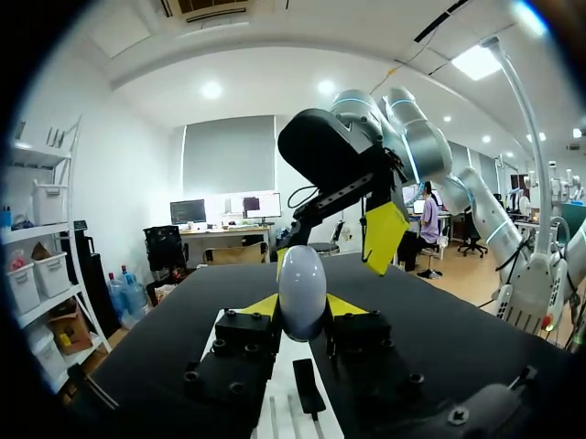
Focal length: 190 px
[INFO] camera range to the case at pixel x=302, y=291 (centimetres): 9
[INFO] Euclidean point x=165, y=204–point x=211, y=213 (centimetres): 83
[INFO] far object point x=237, y=347 vs point x=213, y=223: point x=213, y=223
[INFO] point x=331, y=346 camera distance (centimetres): 7
[INFO] point x=456, y=287 depth value (centimetres): 151
[INFO] point x=165, y=204 vs point x=310, y=84 farther: point x=165, y=204
